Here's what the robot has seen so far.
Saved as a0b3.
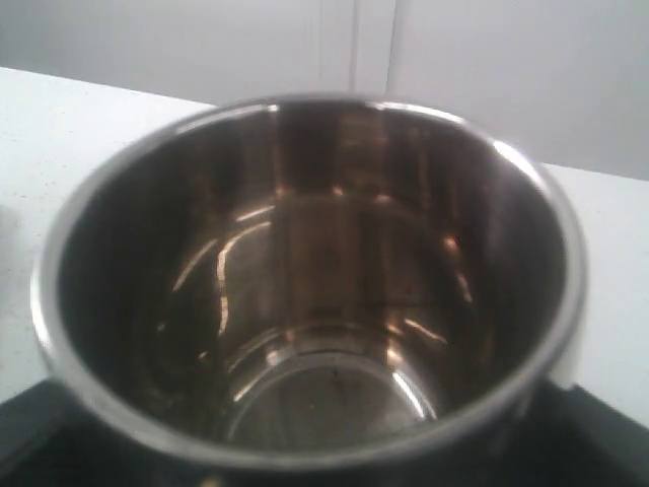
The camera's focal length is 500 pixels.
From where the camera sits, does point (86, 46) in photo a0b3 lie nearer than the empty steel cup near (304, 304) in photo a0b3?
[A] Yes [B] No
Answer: [B] No
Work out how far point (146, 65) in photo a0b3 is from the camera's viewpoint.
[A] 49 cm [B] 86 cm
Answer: [B] 86 cm
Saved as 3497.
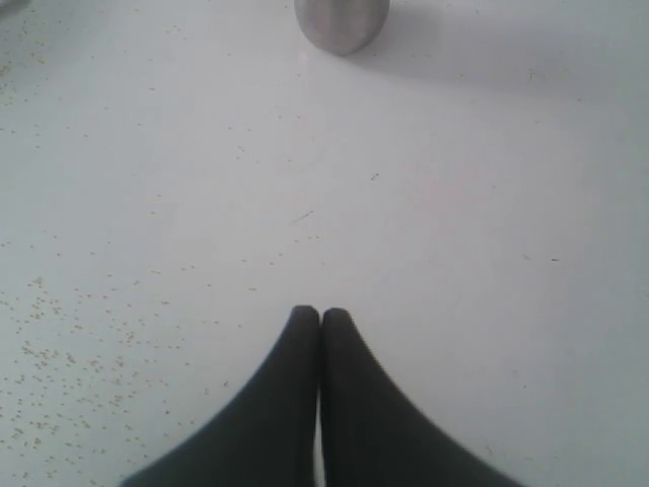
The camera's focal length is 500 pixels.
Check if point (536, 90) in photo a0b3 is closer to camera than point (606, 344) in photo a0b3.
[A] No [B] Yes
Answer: [A] No
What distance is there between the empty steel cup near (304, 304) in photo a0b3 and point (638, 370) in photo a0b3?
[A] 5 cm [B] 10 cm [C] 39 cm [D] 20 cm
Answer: [D] 20 cm
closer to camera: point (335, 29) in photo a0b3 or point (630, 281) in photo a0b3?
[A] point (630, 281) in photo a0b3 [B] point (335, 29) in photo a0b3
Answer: [A] point (630, 281) in photo a0b3
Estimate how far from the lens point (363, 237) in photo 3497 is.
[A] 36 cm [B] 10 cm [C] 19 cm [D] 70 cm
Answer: [A] 36 cm
